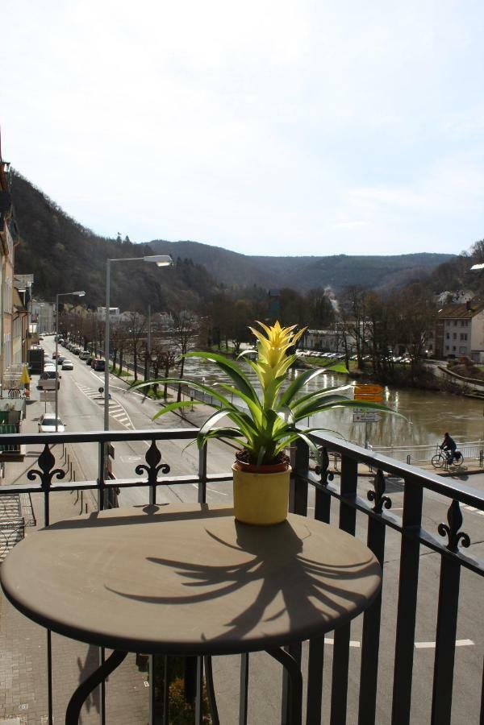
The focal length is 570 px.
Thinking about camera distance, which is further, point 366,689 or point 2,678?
point 2,678

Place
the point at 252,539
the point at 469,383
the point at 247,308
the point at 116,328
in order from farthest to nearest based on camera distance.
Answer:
the point at 116,328 → the point at 469,383 → the point at 247,308 → the point at 252,539

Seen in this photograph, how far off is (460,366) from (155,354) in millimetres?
33442

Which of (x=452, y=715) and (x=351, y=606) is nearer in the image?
(x=351, y=606)

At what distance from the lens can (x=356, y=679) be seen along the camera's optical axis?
26.1 ft

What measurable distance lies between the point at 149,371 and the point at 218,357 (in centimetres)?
4742

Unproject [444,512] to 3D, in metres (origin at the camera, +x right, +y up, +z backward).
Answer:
(5.44, -4.05, -15.23)

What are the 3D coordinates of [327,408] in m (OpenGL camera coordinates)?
(0.36, -0.20, -2.39)

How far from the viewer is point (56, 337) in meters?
30.5

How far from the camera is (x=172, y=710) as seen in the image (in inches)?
195

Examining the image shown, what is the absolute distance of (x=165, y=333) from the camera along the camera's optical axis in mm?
49188

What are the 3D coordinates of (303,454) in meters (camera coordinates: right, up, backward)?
(0.33, -0.49, -2.98)

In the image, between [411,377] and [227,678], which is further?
[411,377]

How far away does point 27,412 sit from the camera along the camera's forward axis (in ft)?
106

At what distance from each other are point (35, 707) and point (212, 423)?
6336 millimetres

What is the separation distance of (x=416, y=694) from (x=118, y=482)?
682cm

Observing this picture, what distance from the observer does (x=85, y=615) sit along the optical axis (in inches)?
58.0

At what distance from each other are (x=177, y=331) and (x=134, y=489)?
23.8 metres

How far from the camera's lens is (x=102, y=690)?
2240 millimetres

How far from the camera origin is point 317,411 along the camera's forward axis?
2.41 meters

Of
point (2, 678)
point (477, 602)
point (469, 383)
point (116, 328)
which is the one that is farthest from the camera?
point (116, 328)

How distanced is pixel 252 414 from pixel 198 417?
29.0 m

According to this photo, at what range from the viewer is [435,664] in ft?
6.22
